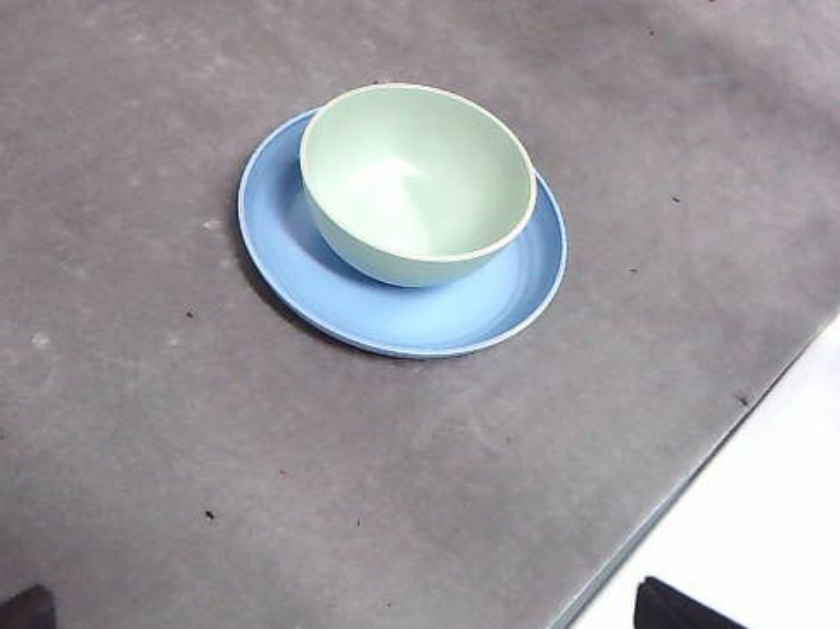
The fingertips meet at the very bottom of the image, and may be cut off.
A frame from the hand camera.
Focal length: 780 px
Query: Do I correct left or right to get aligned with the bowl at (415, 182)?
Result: Right
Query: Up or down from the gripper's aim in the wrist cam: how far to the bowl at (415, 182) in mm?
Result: 34 millimetres up
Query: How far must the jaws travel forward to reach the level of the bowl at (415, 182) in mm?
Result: Approx. 428 millimetres
